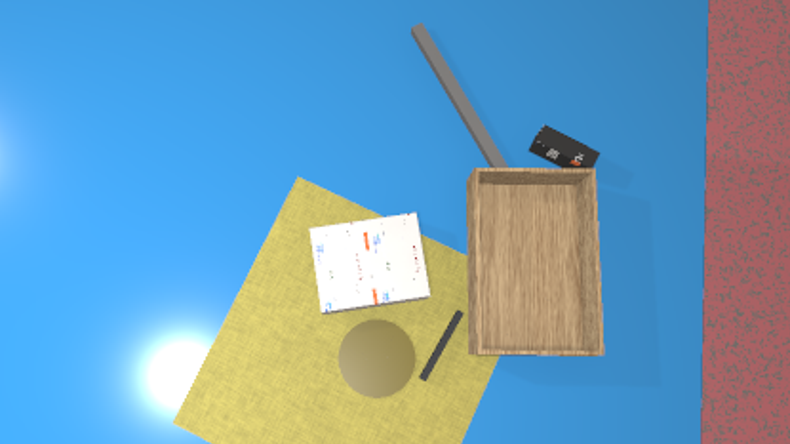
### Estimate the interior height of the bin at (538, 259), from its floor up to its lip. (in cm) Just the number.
6.4

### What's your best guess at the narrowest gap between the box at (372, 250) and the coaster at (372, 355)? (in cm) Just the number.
1.6

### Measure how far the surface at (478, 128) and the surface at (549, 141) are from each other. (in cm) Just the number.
9.4

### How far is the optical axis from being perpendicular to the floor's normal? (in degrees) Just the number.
78

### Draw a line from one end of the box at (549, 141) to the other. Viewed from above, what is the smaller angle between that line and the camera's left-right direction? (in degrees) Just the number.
28

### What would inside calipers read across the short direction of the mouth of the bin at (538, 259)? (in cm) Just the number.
14.2

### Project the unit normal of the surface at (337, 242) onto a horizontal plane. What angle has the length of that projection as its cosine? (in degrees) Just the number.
90

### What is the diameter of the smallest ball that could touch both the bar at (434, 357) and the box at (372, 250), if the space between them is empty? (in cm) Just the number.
4.0

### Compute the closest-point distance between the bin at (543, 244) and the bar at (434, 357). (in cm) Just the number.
0.8

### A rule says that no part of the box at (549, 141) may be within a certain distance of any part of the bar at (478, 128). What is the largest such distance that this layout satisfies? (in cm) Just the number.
4.0

